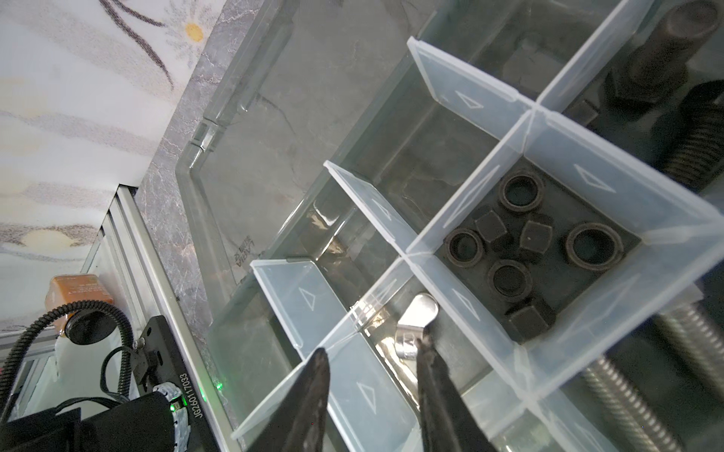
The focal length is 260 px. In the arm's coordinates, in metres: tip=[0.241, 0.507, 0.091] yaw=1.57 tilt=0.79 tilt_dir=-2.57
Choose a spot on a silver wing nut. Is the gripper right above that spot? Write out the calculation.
Silver wing nut: pixel (417, 316)
Where the gripper would land: (417, 329)
Offset right in the picture ~ 0.000 m
Offset up in the picture ~ 0.006 m
Picture right, in the arm's axes = (cos(yaw), sin(yaw)) = (cos(1.57), sin(1.57)) = (0.001, 1.000)
Picture up, in the arm's axes = (-sin(yaw), cos(yaw)) = (-1.000, 0.001)
Move = offset right * picture right + offset up * picture up = 0.000 * (0.001, 1.000) + 0.006 * (-1.000, 0.001) = (-0.006, 0.000) m
New position = tip + move = (0.241, 0.507) + (-0.006, 0.000) = (0.235, 0.507) m
Distance to move = sqrt((-0.006)**2 + 0.000**2) = 0.006 m
Lined up (within 0.02 m)? 0.006 < 0.02, so yes
